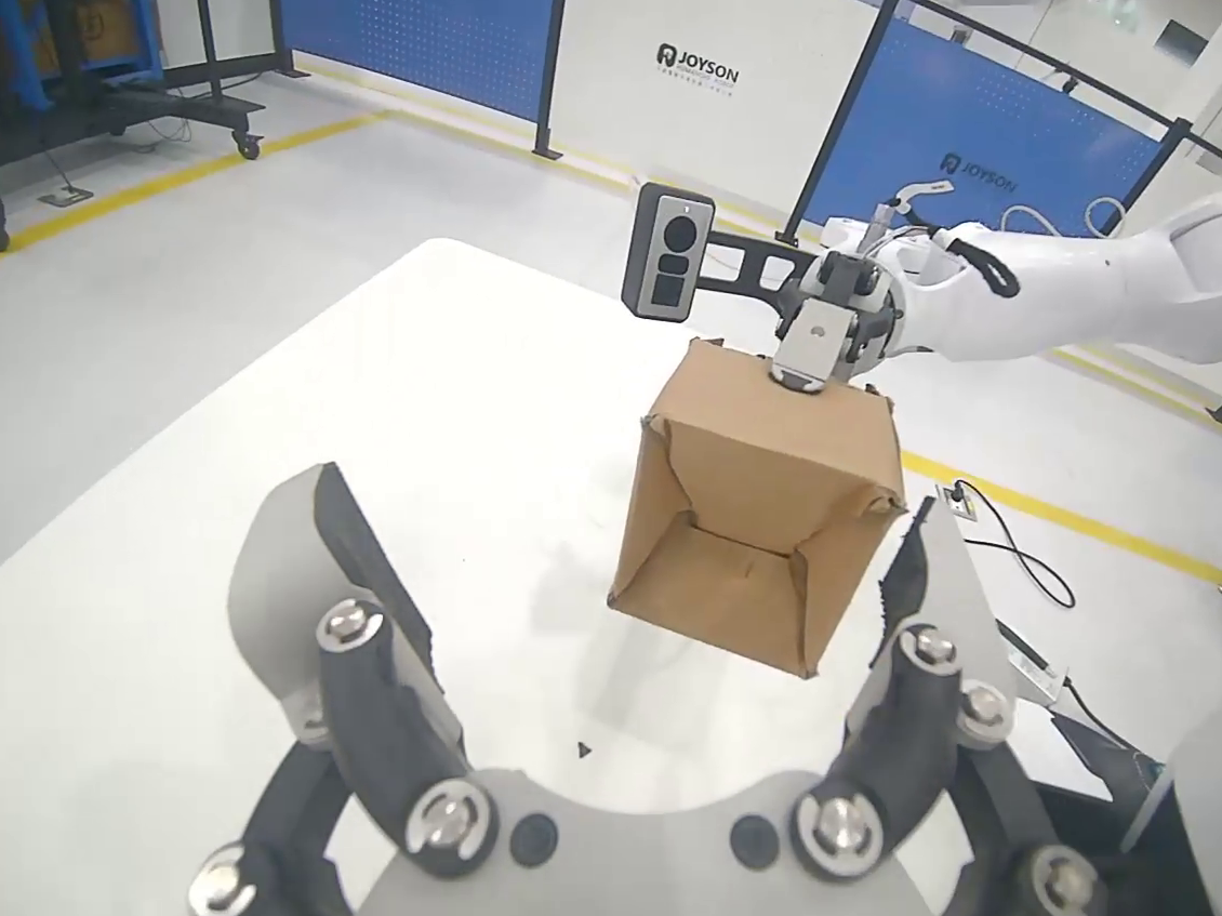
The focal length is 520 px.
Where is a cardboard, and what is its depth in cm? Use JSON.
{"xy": [765, 501], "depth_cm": 16.5}
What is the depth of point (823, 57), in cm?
226.1
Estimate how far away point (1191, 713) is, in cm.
126.0
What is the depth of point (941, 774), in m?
0.064
